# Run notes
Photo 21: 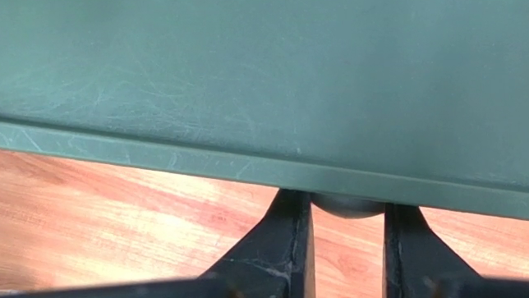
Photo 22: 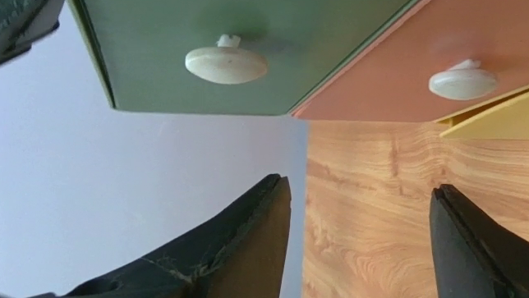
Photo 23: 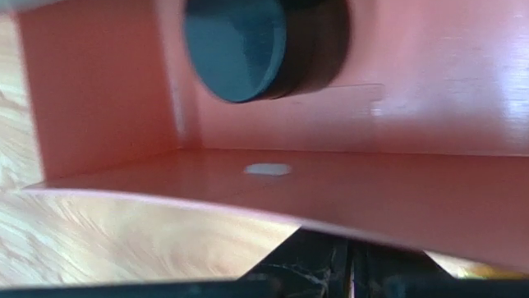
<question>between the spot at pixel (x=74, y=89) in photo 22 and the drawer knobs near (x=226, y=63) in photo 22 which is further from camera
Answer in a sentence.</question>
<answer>That's the spot at pixel (x=74, y=89) in photo 22.</answer>
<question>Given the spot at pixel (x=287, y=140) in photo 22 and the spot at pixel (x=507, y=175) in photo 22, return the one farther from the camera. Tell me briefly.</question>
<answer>the spot at pixel (x=287, y=140) in photo 22</answer>
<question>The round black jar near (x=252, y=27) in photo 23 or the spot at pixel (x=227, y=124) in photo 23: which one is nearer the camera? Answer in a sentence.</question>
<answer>That would be the round black jar near (x=252, y=27) in photo 23.</answer>
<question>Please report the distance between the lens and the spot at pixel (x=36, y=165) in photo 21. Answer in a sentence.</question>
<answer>I'd estimate 0.351 m.</answer>
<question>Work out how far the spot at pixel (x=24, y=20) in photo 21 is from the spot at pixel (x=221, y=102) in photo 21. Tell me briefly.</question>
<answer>Roughly 0.043 m.</answer>
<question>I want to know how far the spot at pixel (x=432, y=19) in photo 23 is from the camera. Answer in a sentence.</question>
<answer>The spot at pixel (x=432, y=19) in photo 23 sits about 0.168 m away.</answer>
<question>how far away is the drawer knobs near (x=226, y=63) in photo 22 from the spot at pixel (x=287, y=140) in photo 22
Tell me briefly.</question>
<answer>Approximately 0.662 m.</answer>
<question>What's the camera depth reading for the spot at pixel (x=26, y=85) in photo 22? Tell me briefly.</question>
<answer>Depth: 0.763 m.</answer>
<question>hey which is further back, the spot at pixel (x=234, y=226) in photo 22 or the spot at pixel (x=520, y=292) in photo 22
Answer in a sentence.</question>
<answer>The spot at pixel (x=234, y=226) in photo 22, it's more distant.</answer>
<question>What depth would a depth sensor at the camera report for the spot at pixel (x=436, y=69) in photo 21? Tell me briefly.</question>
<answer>Somewhere near 0.100 m.</answer>
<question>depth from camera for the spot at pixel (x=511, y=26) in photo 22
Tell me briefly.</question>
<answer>Around 0.122 m.</answer>
